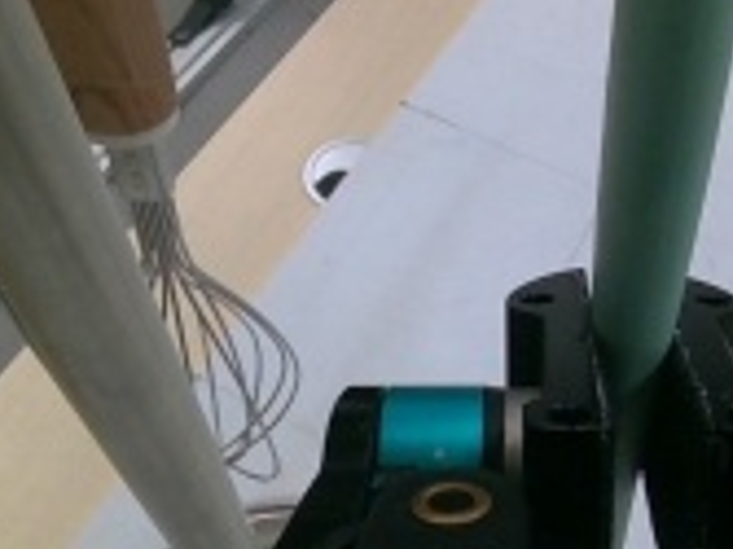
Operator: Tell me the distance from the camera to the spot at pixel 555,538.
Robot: 8.3cm
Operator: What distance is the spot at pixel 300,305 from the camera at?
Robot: 48.8cm
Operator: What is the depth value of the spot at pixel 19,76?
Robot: 10.8cm
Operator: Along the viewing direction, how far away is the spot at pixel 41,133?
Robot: 11.4cm
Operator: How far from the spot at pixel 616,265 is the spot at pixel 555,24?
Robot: 54.0cm
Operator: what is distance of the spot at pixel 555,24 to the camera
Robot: 59.7cm
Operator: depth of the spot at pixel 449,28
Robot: 62.1cm
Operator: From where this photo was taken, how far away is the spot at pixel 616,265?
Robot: 8.9cm
